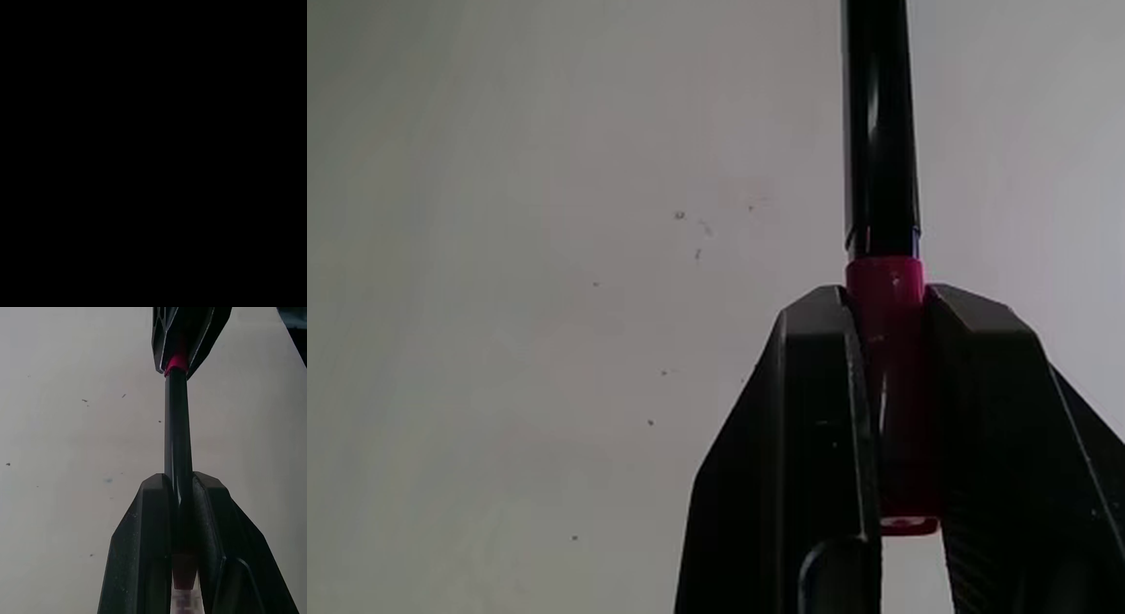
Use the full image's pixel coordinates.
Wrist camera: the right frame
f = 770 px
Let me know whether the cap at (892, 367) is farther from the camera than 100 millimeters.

no

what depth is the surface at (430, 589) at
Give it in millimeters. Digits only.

147

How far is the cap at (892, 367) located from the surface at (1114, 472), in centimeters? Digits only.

2.8

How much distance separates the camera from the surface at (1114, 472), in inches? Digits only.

2.5

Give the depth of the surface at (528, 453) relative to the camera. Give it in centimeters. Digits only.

16.0

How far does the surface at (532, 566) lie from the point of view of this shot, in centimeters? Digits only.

15.4

